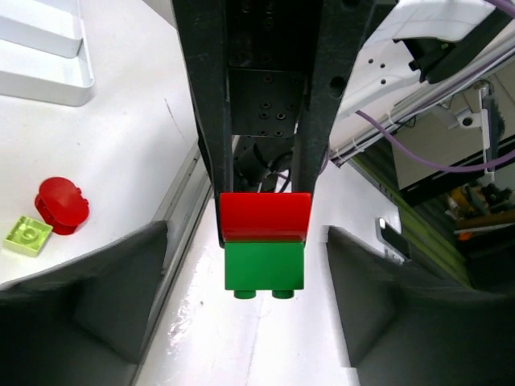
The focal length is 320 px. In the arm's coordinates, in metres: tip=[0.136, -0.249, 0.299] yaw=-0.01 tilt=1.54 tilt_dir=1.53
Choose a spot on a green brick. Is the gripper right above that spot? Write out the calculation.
Green brick: at (264, 268)
Spot straight below the gripper: (85, 339)
Error right in the image ≈ -0.005 m, after correcting for the viewing angle (in raw pixels, the point is right of the landing spot)
Error up in the image ≈ -0.026 m, after correcting for the viewing angle (in raw pixels, the point is above the landing spot)
Image right, in the arm's axes = (cos(yaw), sin(yaw)) = (cos(-0.01), sin(-0.01)) = (1.000, -0.010)
Image up, in the arm's axes = (-sin(yaw), cos(yaw)) = (0.010, 1.000)
Move = error right × image right + error up × image up = -0.005 × (1.000, -0.010) + (-0.026) × (0.010, 1.000) = (-0.005, -0.026) m
New position = tip + move = (0.136, -0.249) + (-0.005, -0.026) = (0.131, -0.275) m
Distance to move = √((-0.005)² + (-0.026)²) = 0.026 m
Lined up (within 0.02 m)? 0.026 ≥ 0.02, so no
